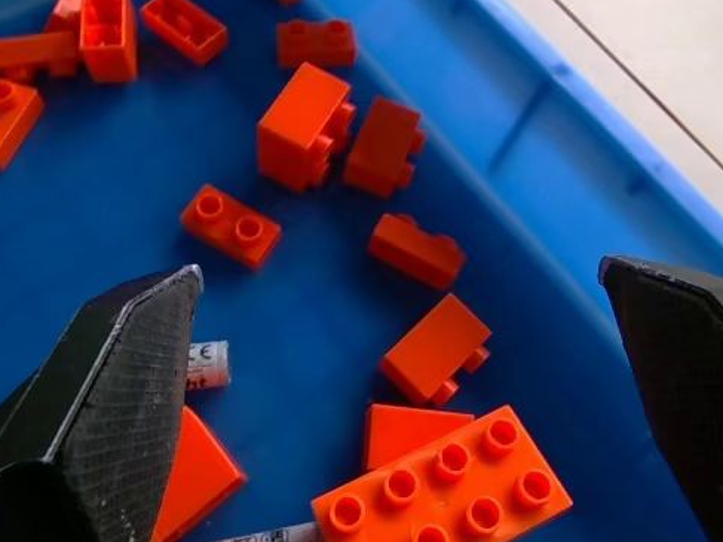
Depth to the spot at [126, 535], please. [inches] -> 2.7 in
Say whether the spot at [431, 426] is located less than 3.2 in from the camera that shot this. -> no
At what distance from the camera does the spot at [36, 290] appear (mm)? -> 186 mm
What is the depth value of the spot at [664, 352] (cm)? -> 8.3 cm
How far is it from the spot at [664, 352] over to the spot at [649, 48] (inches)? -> 8.5 in
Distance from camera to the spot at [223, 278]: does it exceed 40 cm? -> no
